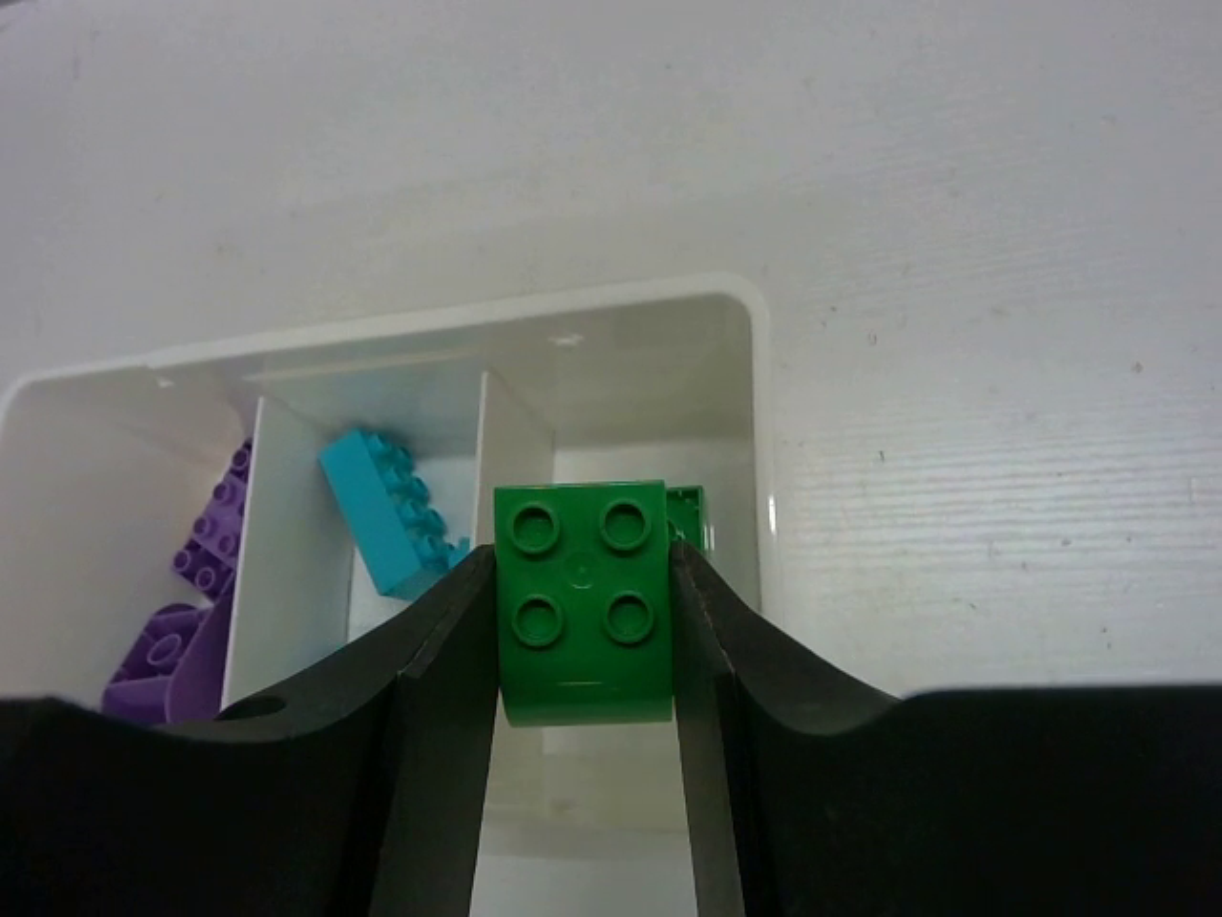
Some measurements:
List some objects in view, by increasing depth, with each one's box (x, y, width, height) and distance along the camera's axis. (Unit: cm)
1. blue toy block: [319, 430, 151, 172], 26.4 cm
2. purple toy block: [101, 598, 130, 126], 27.4 cm
3. white divided bin: [0, 277, 775, 638], 29.1 cm
4. purple toy block: [172, 441, 78, 159], 31.2 cm

